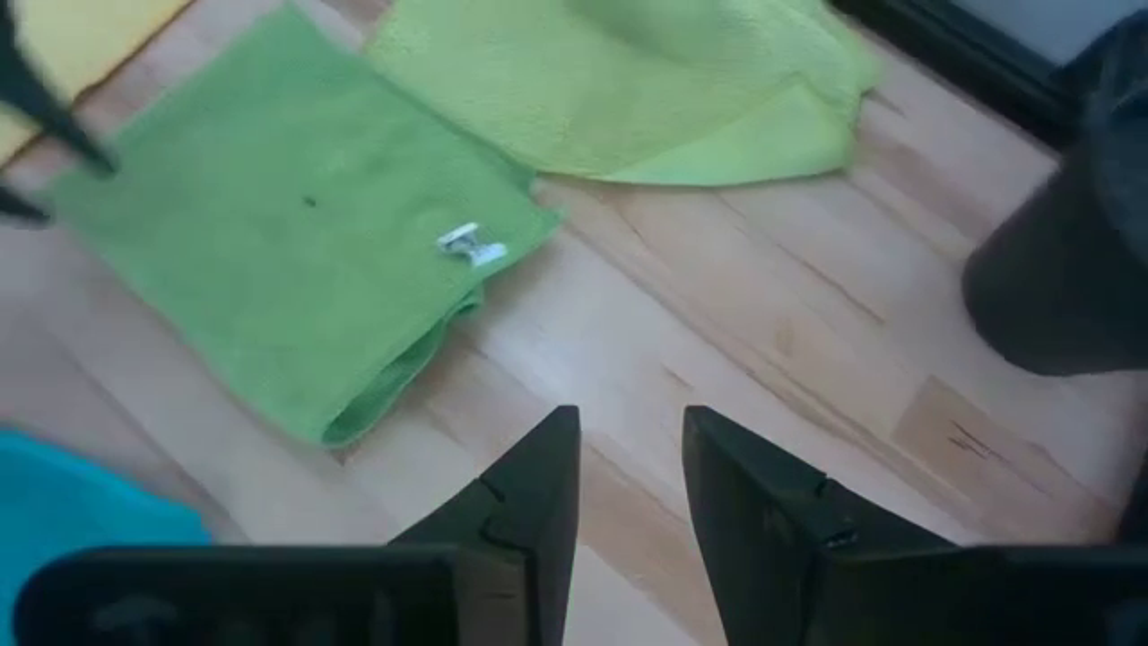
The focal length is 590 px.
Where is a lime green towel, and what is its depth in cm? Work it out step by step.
Position in the image: (695, 92)
Edge pixels: (413, 93), (861, 93)
Span in the image = 861 - 413 = 448 px
True span: about 25.1 cm
Distance from the camera = focal length * true span / span in the image = 590 * 25.1 / 448 = 33.1 cm
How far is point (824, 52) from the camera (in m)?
0.330
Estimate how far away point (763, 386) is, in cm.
28.1
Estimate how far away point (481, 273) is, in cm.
28.5
